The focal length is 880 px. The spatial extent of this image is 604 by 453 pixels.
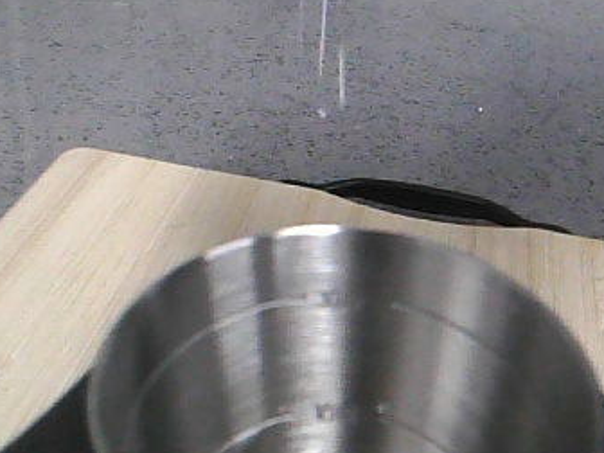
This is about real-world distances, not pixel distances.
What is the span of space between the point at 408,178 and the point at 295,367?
0.889 ft

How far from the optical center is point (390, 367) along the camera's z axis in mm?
108

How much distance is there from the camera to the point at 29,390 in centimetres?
24.8

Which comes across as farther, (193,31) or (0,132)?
(193,31)

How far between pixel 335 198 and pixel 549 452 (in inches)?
9.48

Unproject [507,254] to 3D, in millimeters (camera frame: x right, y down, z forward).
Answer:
(71, 10, 307)

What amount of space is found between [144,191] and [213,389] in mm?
227

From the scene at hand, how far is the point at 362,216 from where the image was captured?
1.054 ft

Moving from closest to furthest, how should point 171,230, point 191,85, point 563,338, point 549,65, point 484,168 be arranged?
point 563,338
point 171,230
point 484,168
point 191,85
point 549,65

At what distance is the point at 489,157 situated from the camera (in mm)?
391

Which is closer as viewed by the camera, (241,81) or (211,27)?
(241,81)

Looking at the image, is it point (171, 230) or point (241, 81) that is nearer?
point (171, 230)

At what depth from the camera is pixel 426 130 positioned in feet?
1.333

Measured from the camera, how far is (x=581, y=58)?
1.574ft

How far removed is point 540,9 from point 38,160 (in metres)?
0.323

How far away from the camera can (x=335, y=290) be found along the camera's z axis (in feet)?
0.345

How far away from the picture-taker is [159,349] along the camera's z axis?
0.316 feet

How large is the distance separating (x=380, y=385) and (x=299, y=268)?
1.8 cm

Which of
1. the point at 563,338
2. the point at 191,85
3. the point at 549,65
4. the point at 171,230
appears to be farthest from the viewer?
the point at 549,65

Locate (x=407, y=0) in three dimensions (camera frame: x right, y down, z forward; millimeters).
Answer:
(65, -139, 534)

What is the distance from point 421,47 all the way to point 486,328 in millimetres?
398

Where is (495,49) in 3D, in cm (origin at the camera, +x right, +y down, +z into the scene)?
(10.8, -9.8, 48.3)

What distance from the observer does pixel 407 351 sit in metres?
0.106
